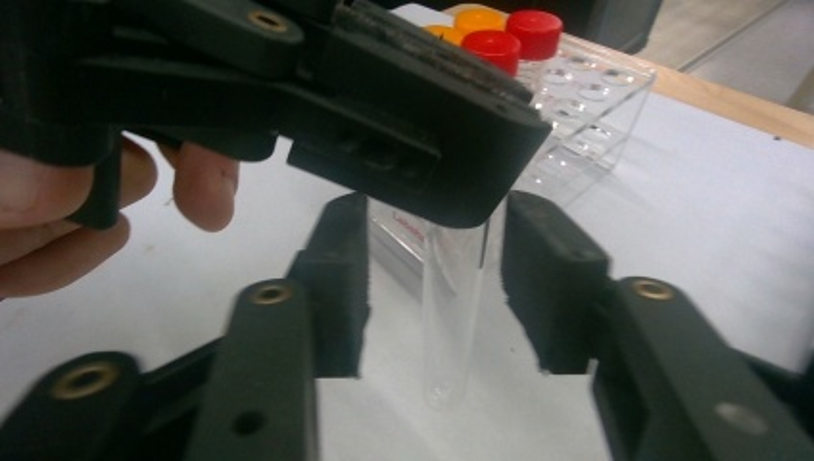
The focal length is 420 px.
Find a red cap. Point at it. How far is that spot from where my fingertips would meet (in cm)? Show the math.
Where the fingertips would meet: at (439, 262), depth ≈ 11.2 cm
Red cap: at (532, 24), depth ≈ 15.2 cm
Forward = object depth − fingertip depth = 15.2 − 11.2 = 4.0 cm
Right of the fingertips ≈ 3.8 cm
Down from the fingertips ≈ -8.4 cm
Straight-line distance = √(forward² + right² + down²) = √(4.0² + 3.8² + (-8.4)²) = 10.0 cm
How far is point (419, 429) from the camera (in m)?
0.178
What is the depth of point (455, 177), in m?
0.066
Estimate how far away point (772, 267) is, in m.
0.232
